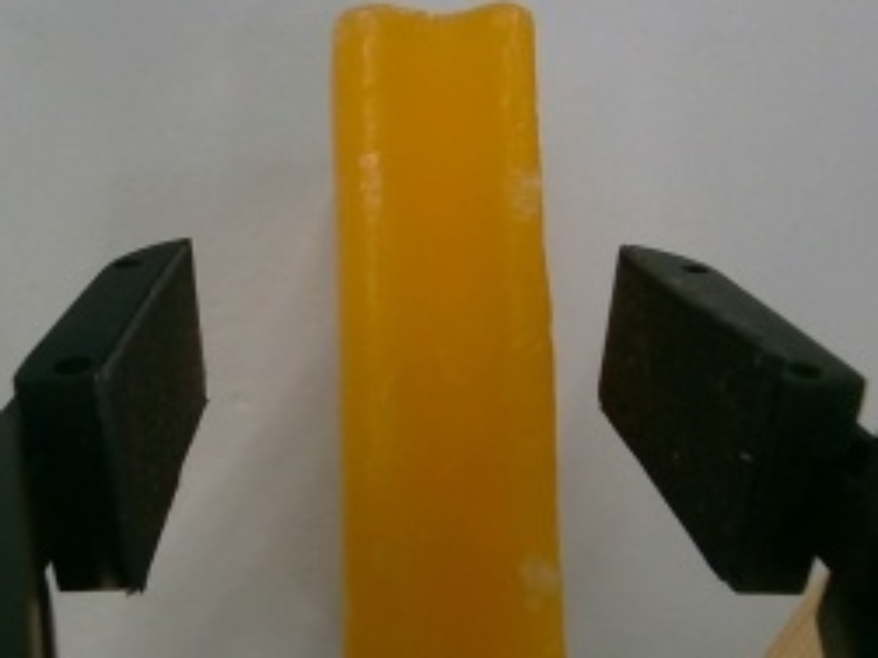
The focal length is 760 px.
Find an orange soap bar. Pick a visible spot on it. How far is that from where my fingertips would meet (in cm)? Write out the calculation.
Where the fingertips would meet: at (421, 332), depth ≈ 11.2 cm
Orange soap bar: at (452, 635), depth ≈ 10.3 cm
Forward = object depth - fingertip depth = 10.3 - 11.2 = -0.9 cm
Right of the fingertips ≈ 0.4 cm
Down from the fingertips ≈ 4.1 cm
Straight-line distance = √(forward² + right² + down²) = √((-0.9)² + 0.4² + 4.1²) = 4.2 cm
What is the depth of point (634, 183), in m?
0.18
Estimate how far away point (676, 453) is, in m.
0.09
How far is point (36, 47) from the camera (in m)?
0.18
